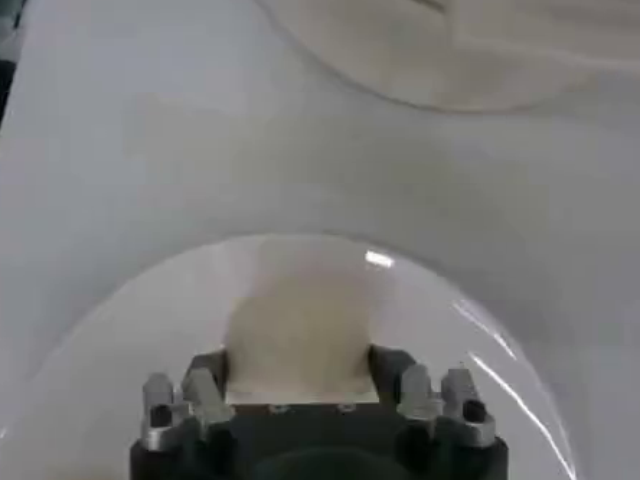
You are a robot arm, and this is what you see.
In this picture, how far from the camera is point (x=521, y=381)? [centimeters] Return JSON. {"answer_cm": 26}
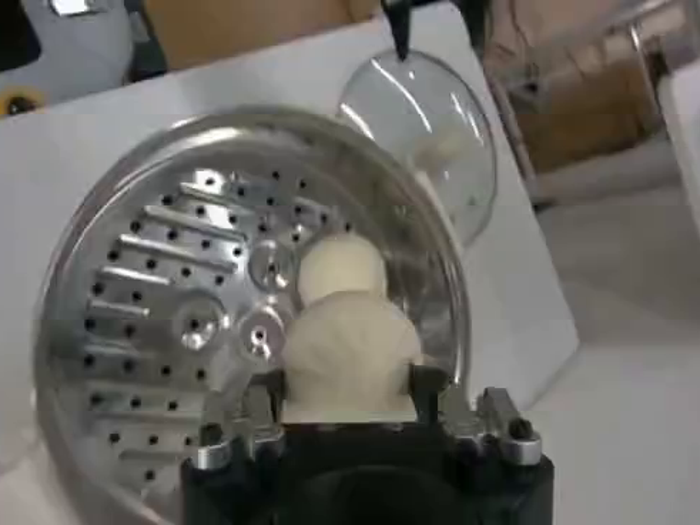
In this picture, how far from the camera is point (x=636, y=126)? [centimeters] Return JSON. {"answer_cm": 232}
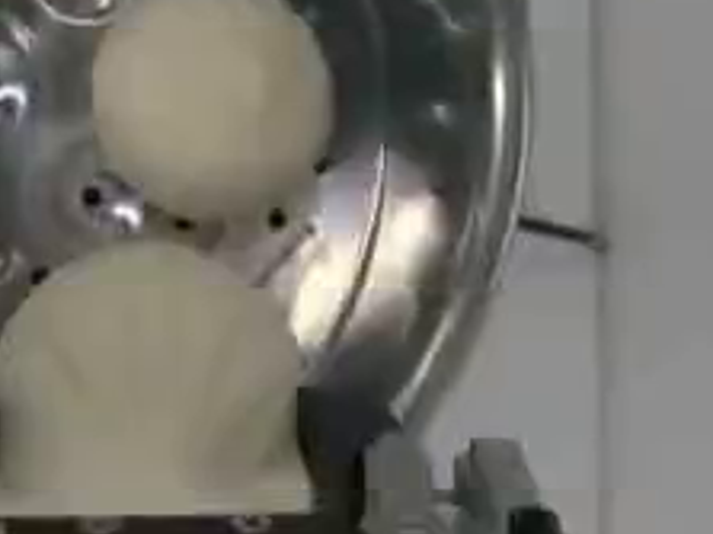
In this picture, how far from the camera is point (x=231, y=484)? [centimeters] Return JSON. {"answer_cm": 19}
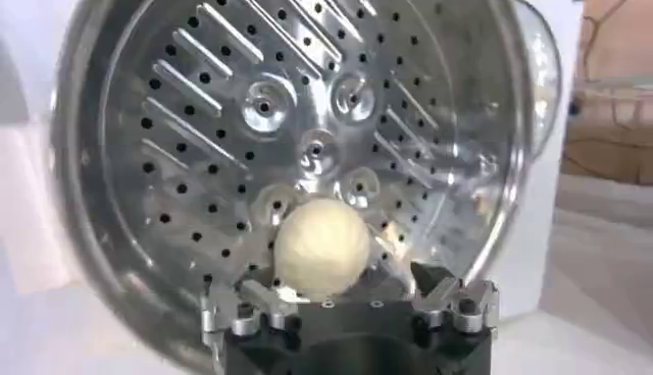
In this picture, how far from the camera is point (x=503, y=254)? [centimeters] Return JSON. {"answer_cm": 61}
